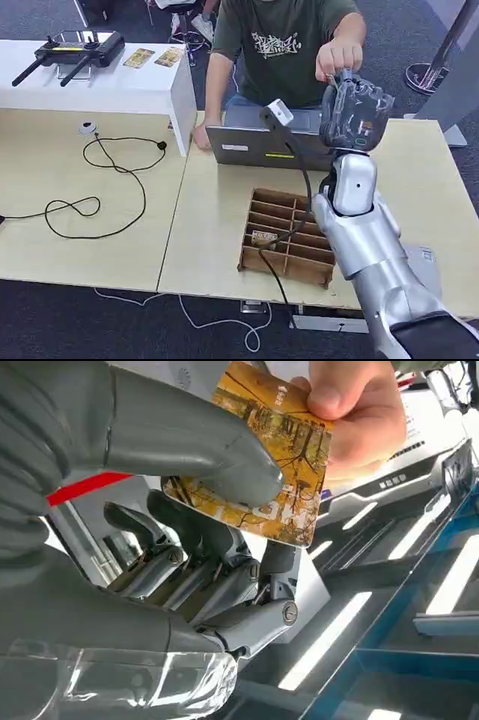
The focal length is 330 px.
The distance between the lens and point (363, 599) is 3.40 metres.
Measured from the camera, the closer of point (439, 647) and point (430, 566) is point (439, 647).
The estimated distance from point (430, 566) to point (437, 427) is 4.29 metres.
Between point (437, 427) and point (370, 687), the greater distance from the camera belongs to point (437, 427).
